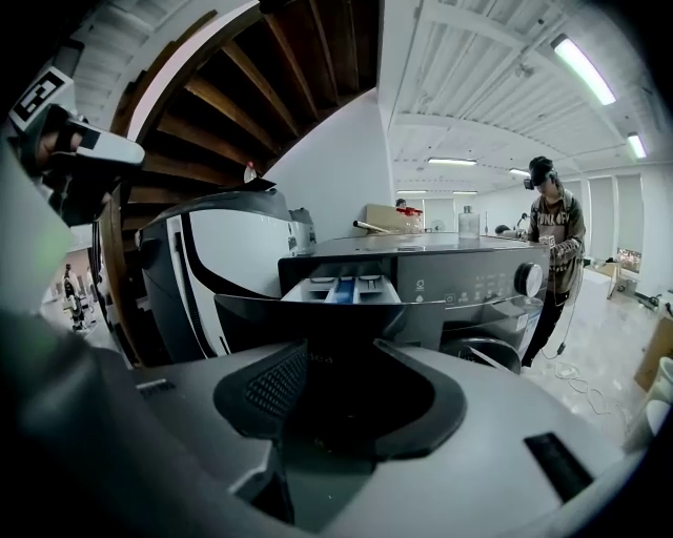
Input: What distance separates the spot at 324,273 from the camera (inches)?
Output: About 8.5 inches.
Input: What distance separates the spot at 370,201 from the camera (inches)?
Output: About 61.6 inches.
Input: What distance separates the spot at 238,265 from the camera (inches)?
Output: About 17.2 inches.
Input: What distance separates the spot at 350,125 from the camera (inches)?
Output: About 53.4 inches.
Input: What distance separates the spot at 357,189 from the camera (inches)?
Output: About 60.6 inches.
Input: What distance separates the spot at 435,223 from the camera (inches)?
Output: About 216.2 inches.
